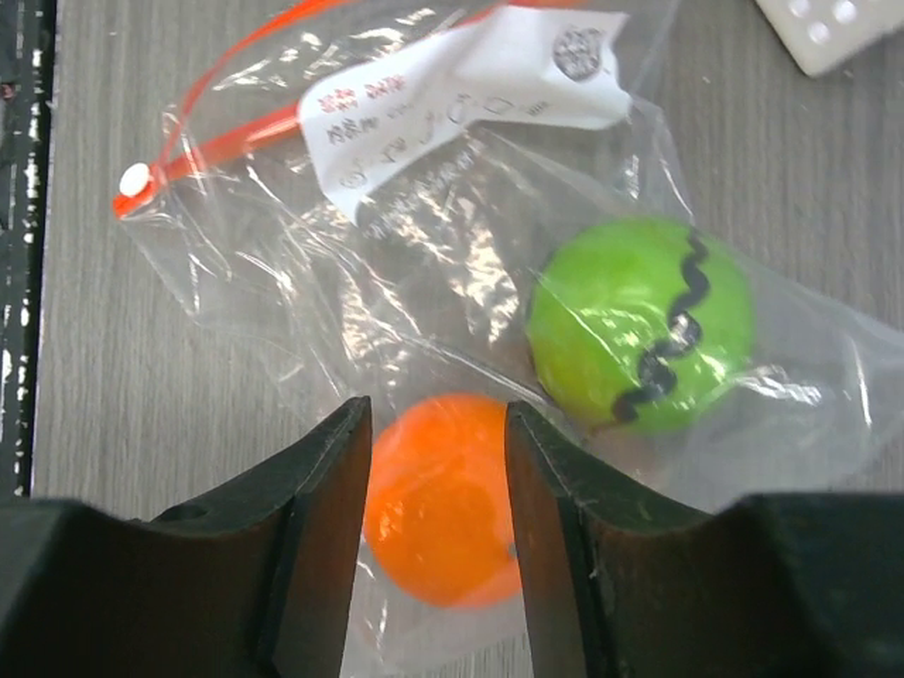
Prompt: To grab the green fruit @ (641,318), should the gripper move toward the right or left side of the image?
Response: right

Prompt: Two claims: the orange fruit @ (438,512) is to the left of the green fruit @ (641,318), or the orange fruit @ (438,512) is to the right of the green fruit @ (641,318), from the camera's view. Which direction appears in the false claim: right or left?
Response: right

